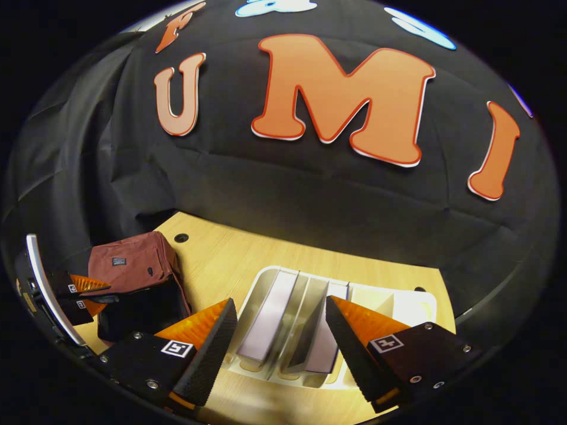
Between the shelf at column 405, row 306 and the spot at pixel column 361, row 292, the distance is 9 centimeters.
For the spot at pixel column 361, row 292 versus the spot at pixel column 423, row 197, closer to the camera is the spot at pixel column 361, row 292.
The z-distance from the camera to the shelf at column 405, row 306 is 23 centimeters.
Relative to the camera, the spot at pixel column 352, row 121 sits at a depth of 30 centimeters.
